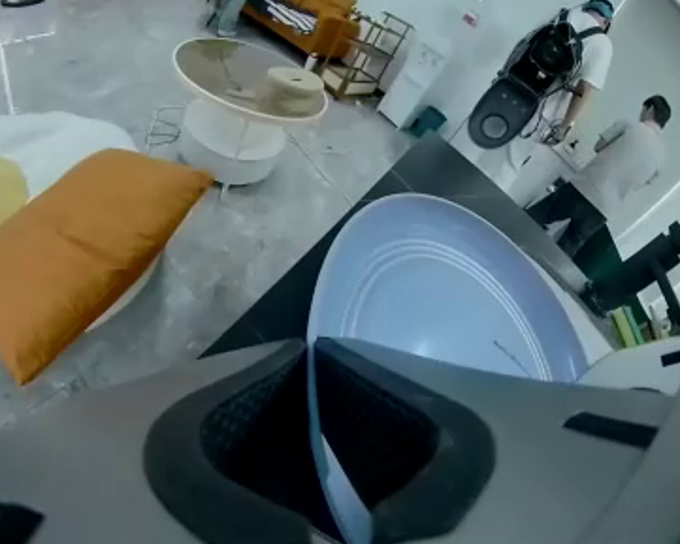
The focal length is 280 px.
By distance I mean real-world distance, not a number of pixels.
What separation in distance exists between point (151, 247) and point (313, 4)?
2889 mm

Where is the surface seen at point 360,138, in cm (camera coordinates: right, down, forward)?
(16.4, -92.6, 184.0)

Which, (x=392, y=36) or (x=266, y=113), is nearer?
(x=266, y=113)

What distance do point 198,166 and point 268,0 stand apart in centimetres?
216.9

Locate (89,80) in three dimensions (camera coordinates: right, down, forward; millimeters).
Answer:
(-1248, -900, 865)

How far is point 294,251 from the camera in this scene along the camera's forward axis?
43.74 inches

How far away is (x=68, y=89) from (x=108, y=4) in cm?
142.2

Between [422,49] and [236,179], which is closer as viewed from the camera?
[236,179]

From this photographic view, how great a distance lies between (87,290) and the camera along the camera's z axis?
14.42 inches

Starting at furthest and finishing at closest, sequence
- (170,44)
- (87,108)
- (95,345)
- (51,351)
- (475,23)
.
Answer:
(475,23) → (170,44) → (87,108) → (95,345) → (51,351)

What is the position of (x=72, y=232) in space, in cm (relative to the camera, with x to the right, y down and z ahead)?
(-47.2, -4.5, 37.4)

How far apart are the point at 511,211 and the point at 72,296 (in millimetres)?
688

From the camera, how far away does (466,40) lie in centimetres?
168.5

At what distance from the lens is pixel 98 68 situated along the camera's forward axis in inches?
36.13

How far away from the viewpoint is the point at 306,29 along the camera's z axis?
1773 millimetres

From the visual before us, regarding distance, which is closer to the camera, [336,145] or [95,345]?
[95,345]

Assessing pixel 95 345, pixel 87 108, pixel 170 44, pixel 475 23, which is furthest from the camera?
pixel 475 23

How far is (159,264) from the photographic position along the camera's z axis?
2.615 ft

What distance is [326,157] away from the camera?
1.528m

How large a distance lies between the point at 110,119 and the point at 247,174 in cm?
70.5

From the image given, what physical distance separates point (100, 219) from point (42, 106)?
41.61 inches

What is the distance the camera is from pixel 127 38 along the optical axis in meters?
1.118

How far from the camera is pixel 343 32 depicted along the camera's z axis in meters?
1.900
